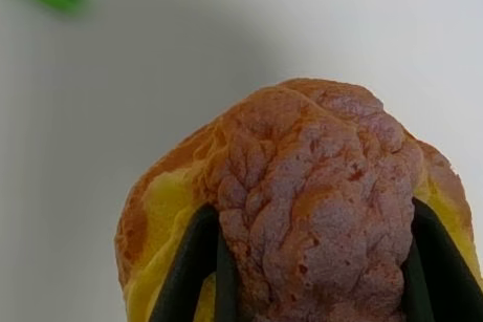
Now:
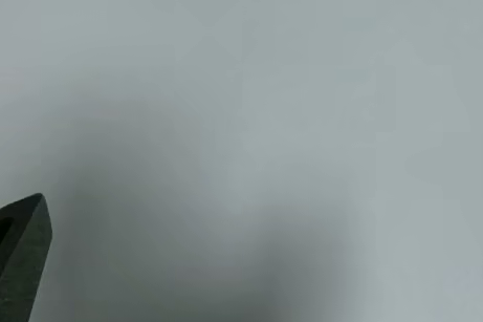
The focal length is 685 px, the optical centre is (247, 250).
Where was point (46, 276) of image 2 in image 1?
out of view
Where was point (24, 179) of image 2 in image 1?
out of view
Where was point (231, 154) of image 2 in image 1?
out of view
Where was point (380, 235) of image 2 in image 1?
out of view
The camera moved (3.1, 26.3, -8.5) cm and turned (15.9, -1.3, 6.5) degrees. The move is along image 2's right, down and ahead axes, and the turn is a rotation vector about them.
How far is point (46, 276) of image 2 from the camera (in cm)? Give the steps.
Same point in image 1: out of view, so can't triangulate
Depth ≈ 28.7 cm
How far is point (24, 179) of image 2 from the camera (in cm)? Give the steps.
Same point in image 1: out of view, so can't triangulate
Depth ≈ 30.1 cm
